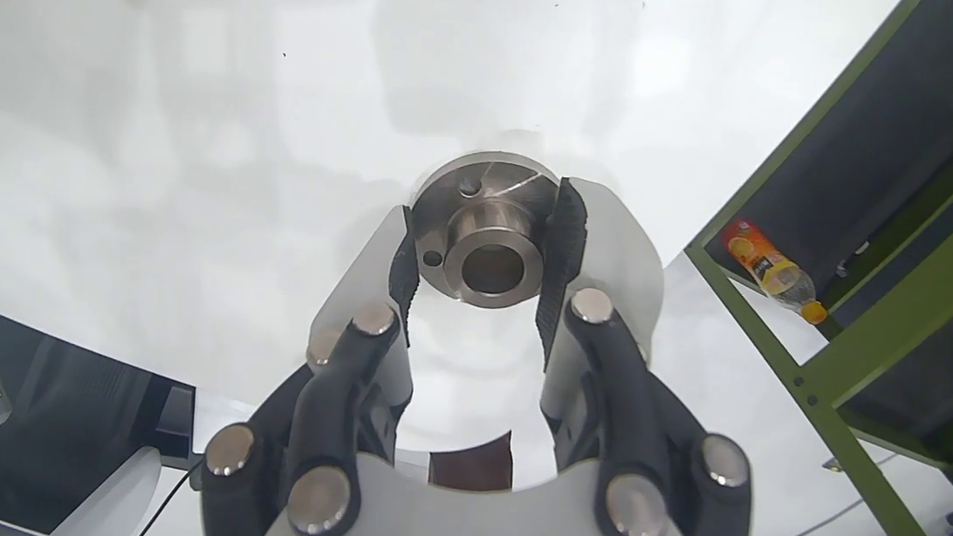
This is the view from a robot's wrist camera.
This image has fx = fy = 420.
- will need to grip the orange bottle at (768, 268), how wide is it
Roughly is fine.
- About 0.07 metres.
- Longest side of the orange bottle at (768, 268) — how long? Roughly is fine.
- About 0.21 metres.
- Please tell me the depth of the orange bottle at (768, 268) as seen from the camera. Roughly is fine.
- About 0.65 metres.
